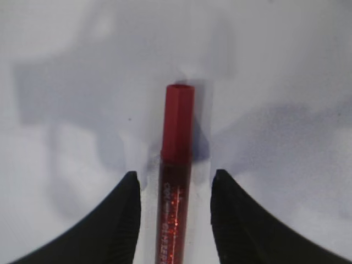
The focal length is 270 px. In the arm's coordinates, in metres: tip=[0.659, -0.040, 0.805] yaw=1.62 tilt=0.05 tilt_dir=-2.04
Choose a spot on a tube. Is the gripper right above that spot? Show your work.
Tube: at (176, 182)
Spot straight below the gripper: (174, 177)
Error right in the picture ≈ 0.001 m
Error up in the picture ≈ 0.003 m
Picture right, in the arm's axes = (cos(yaw), sin(yaw)) = (cos(1.62), sin(1.62)) = (-0.049, 0.999)
Picture up, in the arm's axes = (-sin(yaw), cos(yaw)) = (-0.999, -0.049)
Move = error right × picture right + error up × picture up = 0.001 × (-0.049, 0.999) + 0.003 × (-0.999, -0.049) = (-0.003, 0.001) m
Target = tip + move = (0.659, -0.040) + (-0.003, 0.001) = (0.656, -0.039) m
Length of the move = √((-0.003)² + 0.001²) = 0.003 m
Lined up (within 0.02 m)? 0.003 < 0.02, so yes
